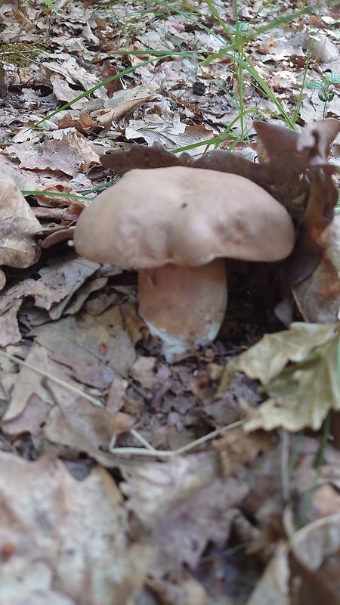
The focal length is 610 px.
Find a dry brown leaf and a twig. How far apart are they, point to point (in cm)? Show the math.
Dry brown leaf: at (90, 346), depth ≈ 30.5 cm
Twig: at (168, 452), depth ≈ 25.1 cm
Offset across the image ≈ 5.5 cm
Depth offset = 30.5 - 25.1 = 5.4 cm
Total distance = √(offset across the image² + depth offset²) = √(5.5² + 5.4²) = 7.7 cm
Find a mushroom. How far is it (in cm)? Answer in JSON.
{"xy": [183, 243], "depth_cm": 25.3}
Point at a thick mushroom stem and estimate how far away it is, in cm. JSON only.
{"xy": [183, 305], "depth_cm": 29.6}
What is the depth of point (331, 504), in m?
0.220
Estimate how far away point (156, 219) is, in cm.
26.0
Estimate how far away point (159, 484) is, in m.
0.233
